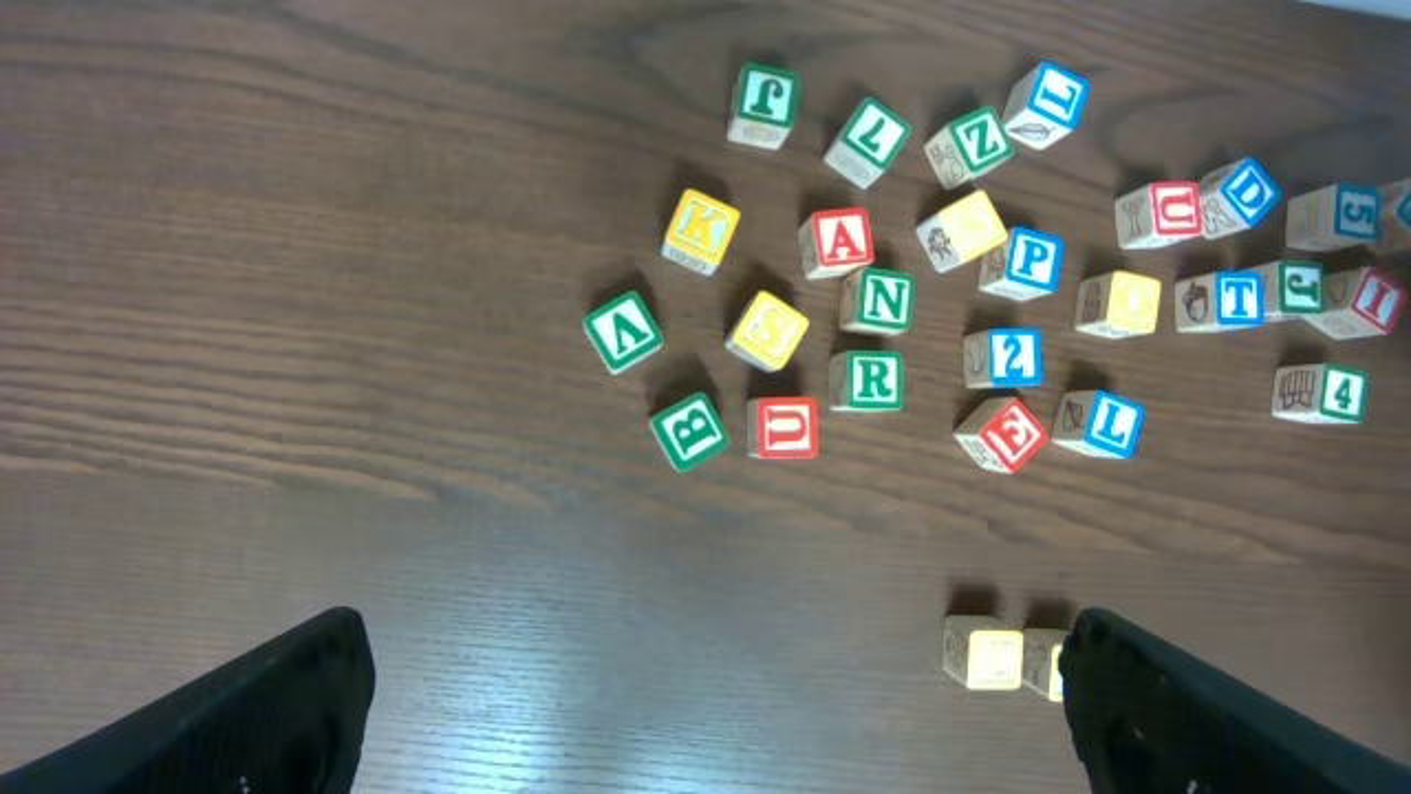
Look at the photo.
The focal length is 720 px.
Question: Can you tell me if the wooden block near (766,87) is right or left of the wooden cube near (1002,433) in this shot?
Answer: left

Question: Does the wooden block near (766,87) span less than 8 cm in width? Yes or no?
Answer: Yes.

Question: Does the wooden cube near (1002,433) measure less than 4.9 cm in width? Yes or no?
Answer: Yes.

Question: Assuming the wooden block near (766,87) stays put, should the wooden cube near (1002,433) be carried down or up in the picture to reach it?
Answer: up

